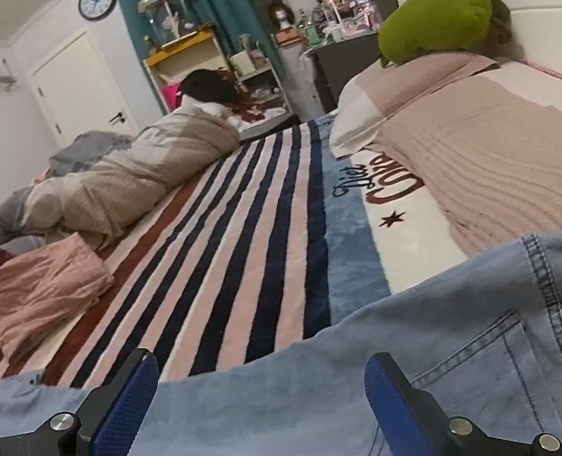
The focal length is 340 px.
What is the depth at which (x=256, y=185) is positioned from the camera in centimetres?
85.5

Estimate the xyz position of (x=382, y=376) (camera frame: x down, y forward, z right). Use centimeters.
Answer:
(4.5, 9.5, 3.2)

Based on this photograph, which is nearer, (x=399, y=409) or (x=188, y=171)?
(x=399, y=409)

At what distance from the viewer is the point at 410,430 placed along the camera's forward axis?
0.231 feet

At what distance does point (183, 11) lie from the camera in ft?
7.746

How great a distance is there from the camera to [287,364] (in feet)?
0.833

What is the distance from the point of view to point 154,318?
46.4 cm

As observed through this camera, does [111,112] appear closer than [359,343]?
No

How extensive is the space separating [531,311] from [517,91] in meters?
0.524

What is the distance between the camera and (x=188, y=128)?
1.141m

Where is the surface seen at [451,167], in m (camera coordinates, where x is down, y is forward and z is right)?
(-0.086, 0.419, 0.232)

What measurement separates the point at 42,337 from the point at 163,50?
2.653 m

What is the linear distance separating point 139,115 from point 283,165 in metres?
2.657

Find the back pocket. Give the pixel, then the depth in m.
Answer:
(488, 388), 0.162 m

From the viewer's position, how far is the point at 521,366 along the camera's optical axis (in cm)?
15.3

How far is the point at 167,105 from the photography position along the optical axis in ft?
8.838

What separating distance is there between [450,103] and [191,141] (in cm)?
86.6

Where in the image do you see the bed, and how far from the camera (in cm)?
(244, 249), 55.9 cm

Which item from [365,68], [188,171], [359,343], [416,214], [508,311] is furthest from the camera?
[365,68]
